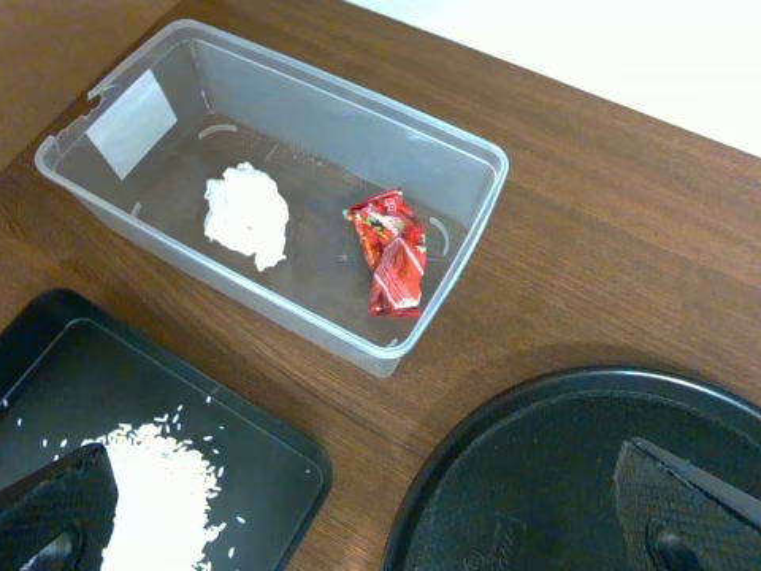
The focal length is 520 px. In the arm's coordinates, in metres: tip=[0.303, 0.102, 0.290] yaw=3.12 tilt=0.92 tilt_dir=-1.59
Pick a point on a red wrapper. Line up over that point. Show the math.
Red wrapper: pixel (387, 224)
Spot straight below the gripper: (368, 521)
Offset right in the image ≈ 0.013 m
Offset up in the image ≈ 0.224 m
Image right, in the arm's axes = (cos(yaw), sin(yaw)) = (cos(3.12), sin(3.12)) = (-1.000, 0.022)
Image up, in the arm's axes = (-sin(yaw), cos(yaw)) = (-0.022, -1.000)
Move = offset right × image right + offset up × image up = 0.013 × (-1.000, 0.022) + 0.224 × (-0.022, -1.000) = (-0.018, -0.224) m
New position = tip + move = (0.303, 0.102) + (-0.018, -0.224) = (0.285, -0.122) m
Distance to move = √((-0.018)² + (-0.224)²) = 0.225 m
Lined up before moving (within 0.02 m)? 0.225 ≥ 0.02, so no
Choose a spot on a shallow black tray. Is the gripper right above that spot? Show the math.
Shallow black tray: pixel (70, 378)
Spot straight below the gripper: (368, 521)
Offset right in the image ≈ -0.234 m
Offset up in the image ≈ 0.100 m
Image right, in the arm's axes = (cos(yaw), sin(yaw)) = (cos(3.12), sin(3.12)) = (-1.000, 0.022)
Image up, in the arm's axes = (-sin(yaw), cos(yaw)) = (-0.022, -1.000)
Move = offset right × image right + offset up × image up = -0.234 × (-1.000, 0.022) + 0.100 × (-0.022, -1.000) = (0.232, -0.105) m
New position = tip + move = (0.303, 0.102) + (0.232, -0.105) = (0.535, -0.003) m
Distance to move = √(0.232² + (-0.105)²) = 0.255 m
Lined up (within 0.02 m)? 0.255 ≥ 0.02, so no
